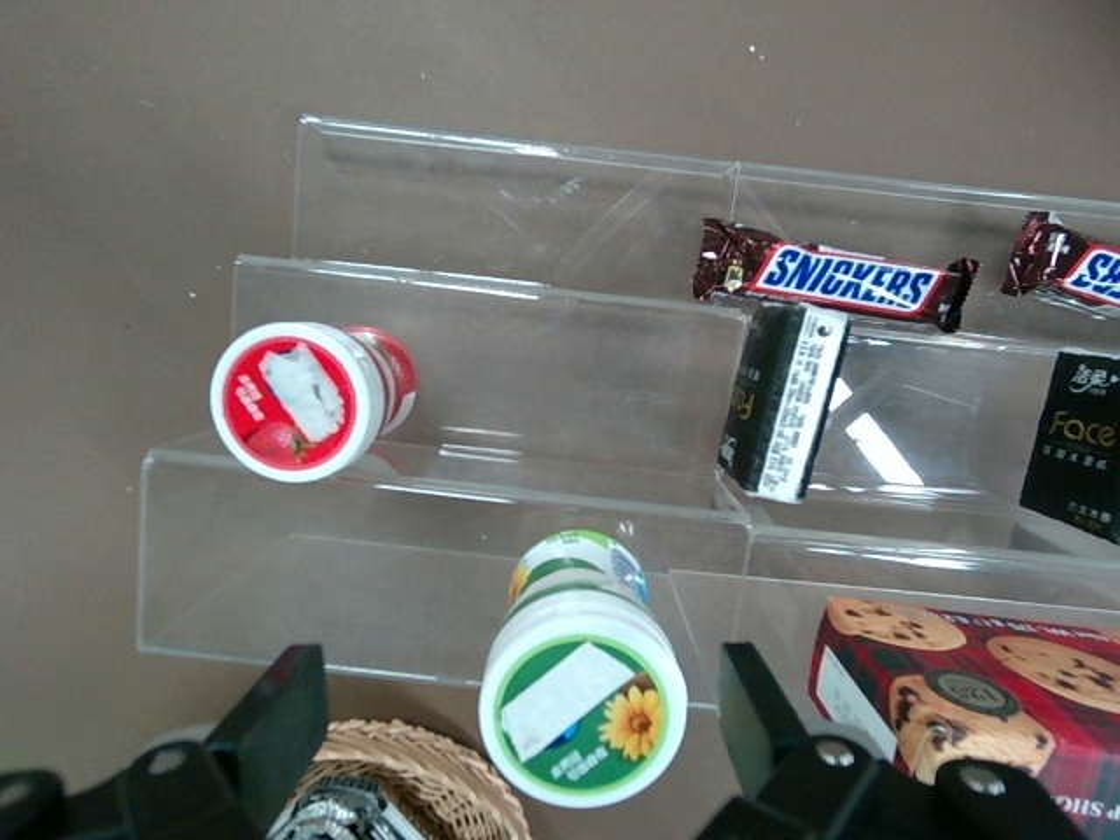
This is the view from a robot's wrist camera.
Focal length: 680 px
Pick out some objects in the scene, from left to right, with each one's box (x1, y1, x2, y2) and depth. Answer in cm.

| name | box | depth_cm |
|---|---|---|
| clear acrylic display stand | [138, 117, 1120, 709] | 39.3 |
| red white plastic jar | [210, 322, 416, 483] | 22.5 |
| wicker basket | [296, 721, 530, 840] | 36.9 |
| green white plastic jar | [480, 532, 688, 808] | 17.2 |
| brown Snickers bar | [693, 219, 978, 332] | 35.1 |
| black box | [719, 303, 849, 502] | 25.4 |
| red cookie box | [808, 597, 1120, 838] | 19.6 |
| brown Snickers bar | [1001, 212, 1120, 310] | 34.9 |
| black box | [1020, 350, 1120, 544] | 28.5 |

